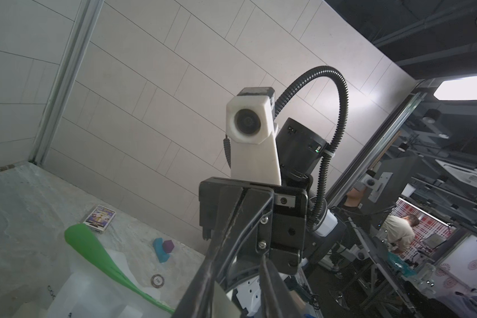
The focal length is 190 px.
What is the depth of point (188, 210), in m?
0.747
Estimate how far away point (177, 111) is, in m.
0.651
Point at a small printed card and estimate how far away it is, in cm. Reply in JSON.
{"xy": [98, 220], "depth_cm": 59.1}
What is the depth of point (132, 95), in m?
0.632
